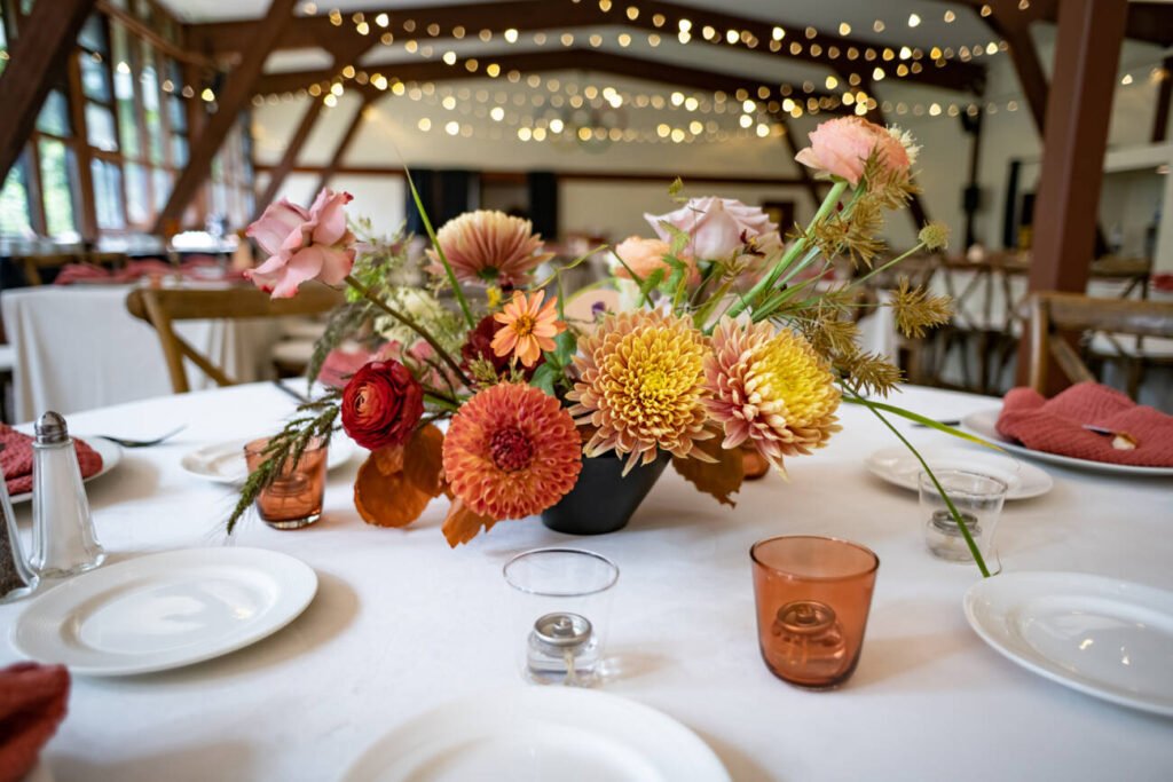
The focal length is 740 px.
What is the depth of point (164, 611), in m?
0.60
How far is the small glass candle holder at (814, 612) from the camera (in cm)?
51.9
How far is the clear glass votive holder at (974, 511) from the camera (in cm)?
74.0
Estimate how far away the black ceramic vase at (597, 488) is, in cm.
75.8
